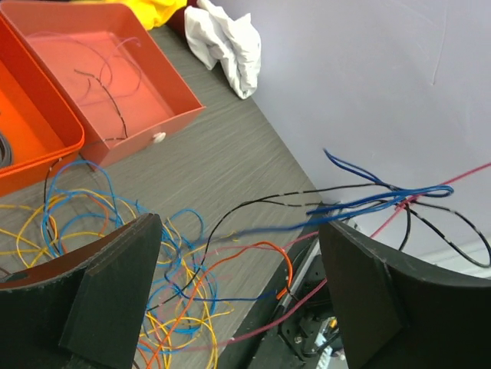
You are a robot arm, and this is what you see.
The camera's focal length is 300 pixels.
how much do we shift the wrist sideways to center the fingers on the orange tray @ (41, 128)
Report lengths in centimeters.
Left 23.6 cm.

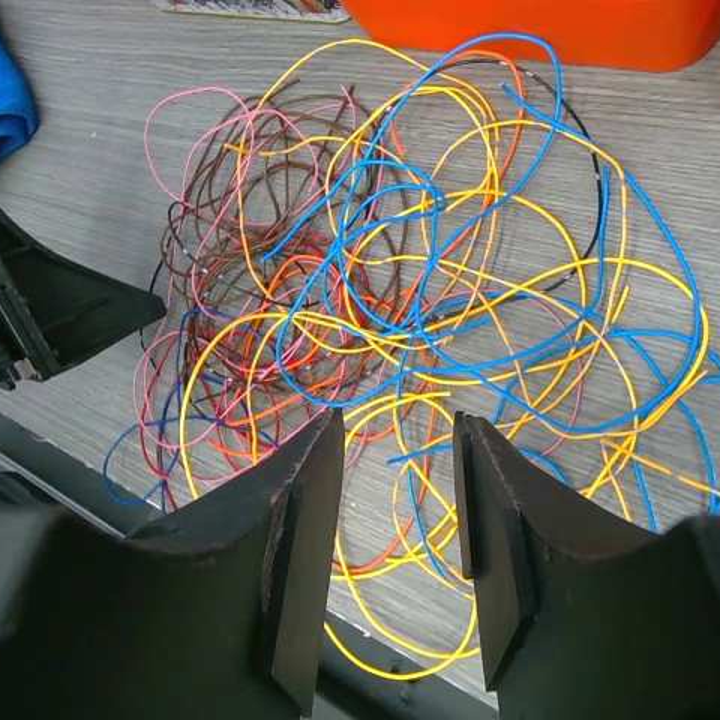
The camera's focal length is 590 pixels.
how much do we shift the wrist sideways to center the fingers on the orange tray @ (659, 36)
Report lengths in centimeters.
Right 10.0 cm.

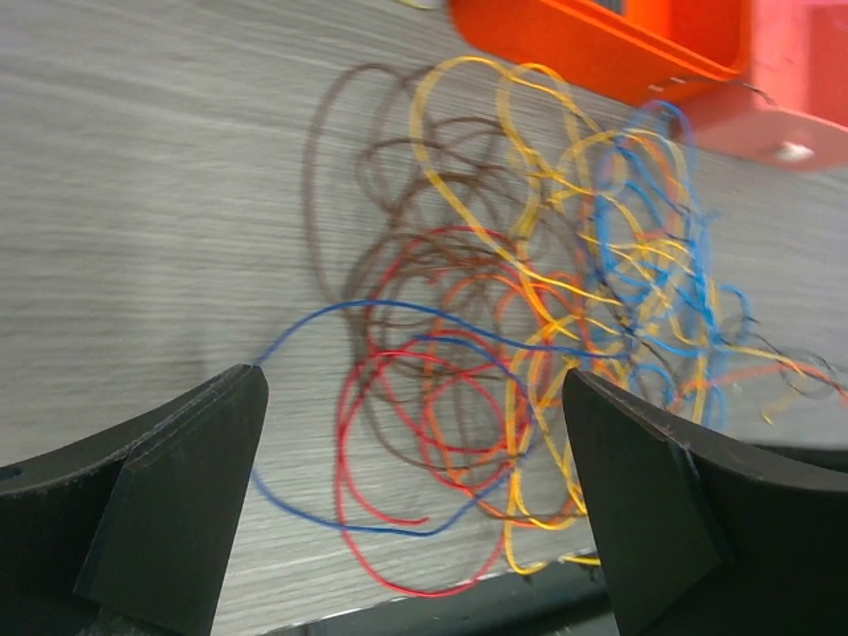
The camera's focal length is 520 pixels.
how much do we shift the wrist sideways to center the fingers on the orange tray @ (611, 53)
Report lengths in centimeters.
Right 10.9 cm.

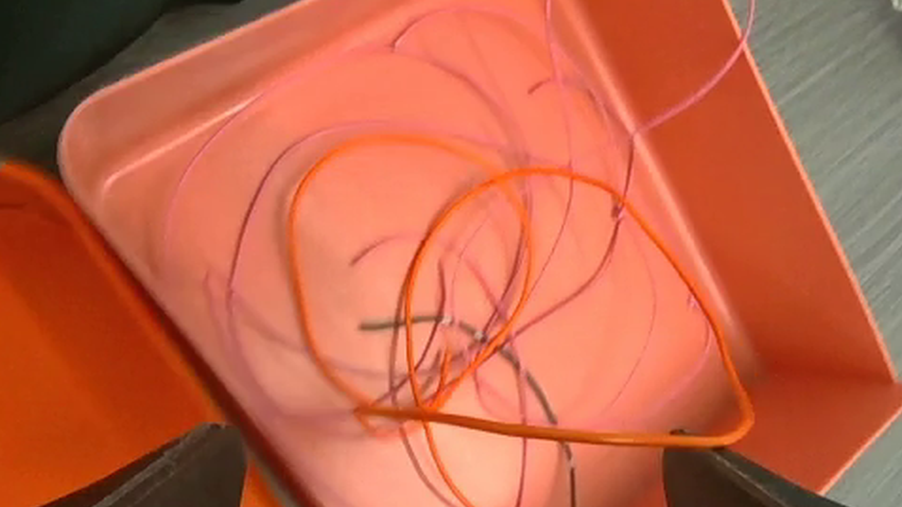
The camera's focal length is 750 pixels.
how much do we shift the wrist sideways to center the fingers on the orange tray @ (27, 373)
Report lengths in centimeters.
Left 11.2 cm.

